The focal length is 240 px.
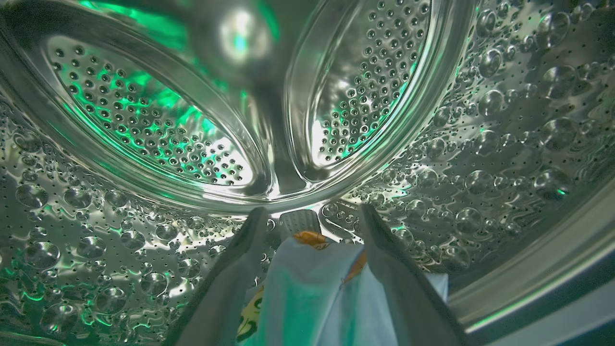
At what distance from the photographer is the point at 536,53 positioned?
0.188 m

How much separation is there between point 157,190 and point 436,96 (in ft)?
1.302

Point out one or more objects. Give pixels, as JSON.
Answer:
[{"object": "light-blue garment", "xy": [312, 288]}]

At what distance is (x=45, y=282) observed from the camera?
0.206m

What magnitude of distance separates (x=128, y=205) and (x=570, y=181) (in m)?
0.457

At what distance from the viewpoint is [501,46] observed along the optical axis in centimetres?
21.3

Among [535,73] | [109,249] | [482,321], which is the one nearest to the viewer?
[482,321]

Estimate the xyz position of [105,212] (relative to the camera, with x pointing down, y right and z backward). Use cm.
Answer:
(3.5, -24.7, -28.3)

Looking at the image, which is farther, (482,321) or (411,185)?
(411,185)

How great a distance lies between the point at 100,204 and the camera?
28.1 centimetres

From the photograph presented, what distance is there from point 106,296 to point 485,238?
1.232ft

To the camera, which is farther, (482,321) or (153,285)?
(153,285)

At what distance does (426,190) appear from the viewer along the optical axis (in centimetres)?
28.3

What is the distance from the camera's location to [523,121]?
0.205 metres

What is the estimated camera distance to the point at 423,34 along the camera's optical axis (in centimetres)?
25.3

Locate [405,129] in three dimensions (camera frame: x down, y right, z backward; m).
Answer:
(-0.073, 0.131, -0.315)

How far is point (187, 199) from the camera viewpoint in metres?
0.368

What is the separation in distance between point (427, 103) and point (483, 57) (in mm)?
71
